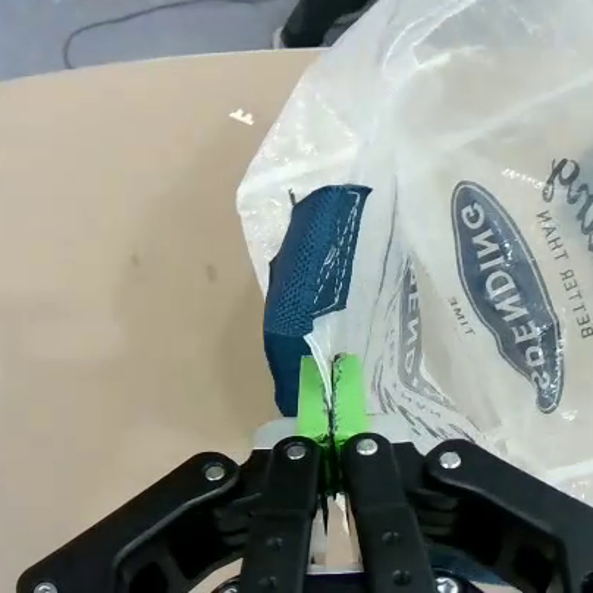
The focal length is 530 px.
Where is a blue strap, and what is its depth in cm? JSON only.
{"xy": [310, 269], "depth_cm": 14.2}
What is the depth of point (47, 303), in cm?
35.1
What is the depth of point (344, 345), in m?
0.150
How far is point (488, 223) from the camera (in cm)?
29.8
